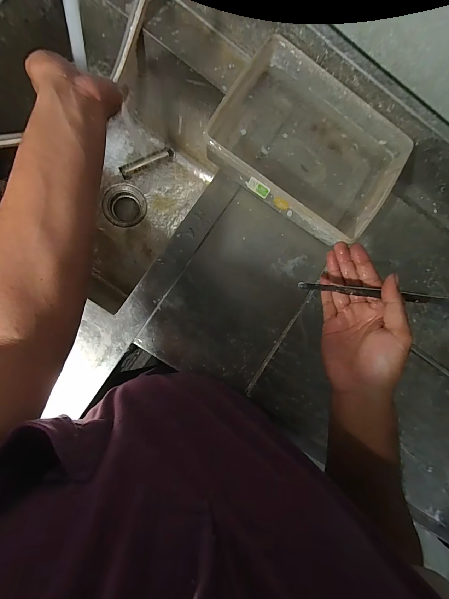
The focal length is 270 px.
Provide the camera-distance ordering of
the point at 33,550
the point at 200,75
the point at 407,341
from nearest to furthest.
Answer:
the point at 33,550 → the point at 407,341 → the point at 200,75

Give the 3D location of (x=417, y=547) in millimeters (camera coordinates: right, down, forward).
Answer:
(215, 275, 303)

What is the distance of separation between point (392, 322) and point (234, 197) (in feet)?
1.00

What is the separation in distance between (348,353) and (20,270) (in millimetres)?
321

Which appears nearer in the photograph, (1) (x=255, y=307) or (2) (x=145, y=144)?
(1) (x=255, y=307)

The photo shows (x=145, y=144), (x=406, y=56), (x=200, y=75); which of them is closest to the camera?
(x=406, y=56)

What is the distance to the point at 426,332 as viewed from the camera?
18.46 inches

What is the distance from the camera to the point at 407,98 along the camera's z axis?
385 mm

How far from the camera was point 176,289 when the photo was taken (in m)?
0.43

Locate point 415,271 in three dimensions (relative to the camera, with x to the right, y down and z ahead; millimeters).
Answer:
(330, -48, 468)

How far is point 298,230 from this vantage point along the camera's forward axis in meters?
0.46

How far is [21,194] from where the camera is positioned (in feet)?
0.75

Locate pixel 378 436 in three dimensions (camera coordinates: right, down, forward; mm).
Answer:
(159, 141, 280)

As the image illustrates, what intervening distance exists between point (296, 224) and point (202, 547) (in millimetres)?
428

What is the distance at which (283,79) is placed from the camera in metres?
0.45

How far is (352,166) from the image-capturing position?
0.46 metres

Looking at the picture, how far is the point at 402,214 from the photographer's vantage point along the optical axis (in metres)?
0.46

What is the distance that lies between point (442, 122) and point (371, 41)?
15.2cm

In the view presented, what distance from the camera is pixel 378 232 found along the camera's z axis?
17.97 inches

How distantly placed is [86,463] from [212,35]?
613 millimetres

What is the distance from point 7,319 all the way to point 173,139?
2.196 feet

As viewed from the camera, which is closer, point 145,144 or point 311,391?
point 311,391

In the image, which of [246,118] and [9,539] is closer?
[9,539]
